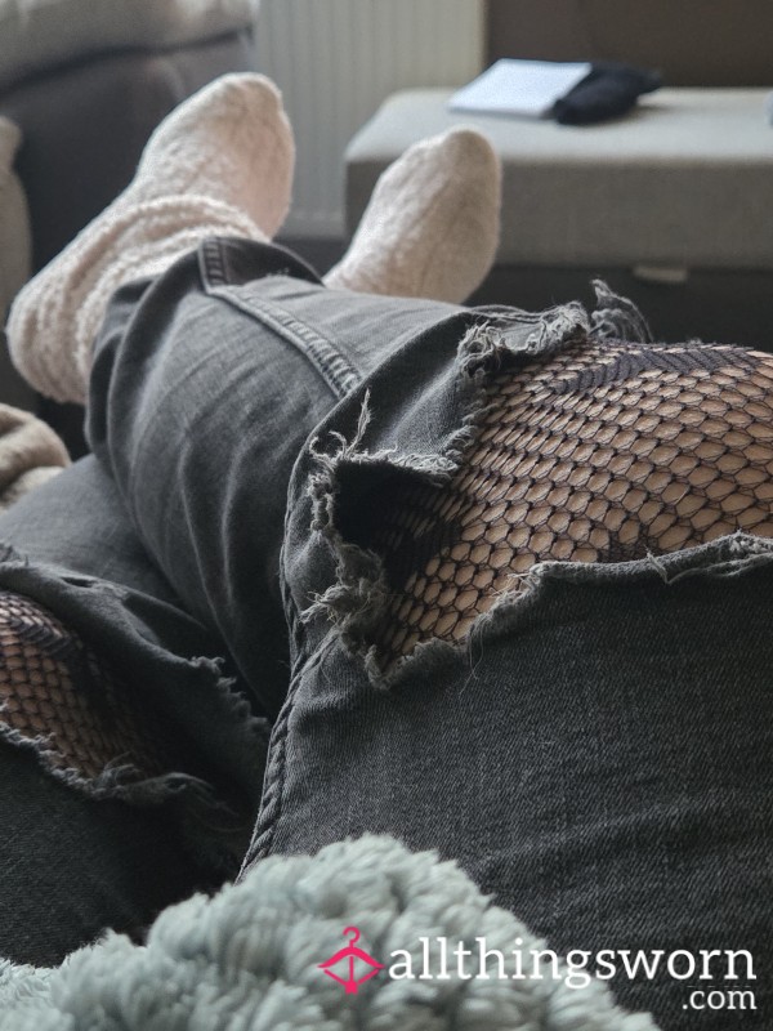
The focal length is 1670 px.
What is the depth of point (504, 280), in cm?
161.6
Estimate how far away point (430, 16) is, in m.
1.96
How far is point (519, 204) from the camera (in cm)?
157.0
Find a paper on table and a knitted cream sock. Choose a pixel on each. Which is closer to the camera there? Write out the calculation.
Paper on table: pixel (519, 86), depth ~ 178.9 cm
Knitted cream sock: pixel (157, 223), depth ~ 102.9 cm
Comparison: 102.9 < 178.9
Closer to the camera: knitted cream sock
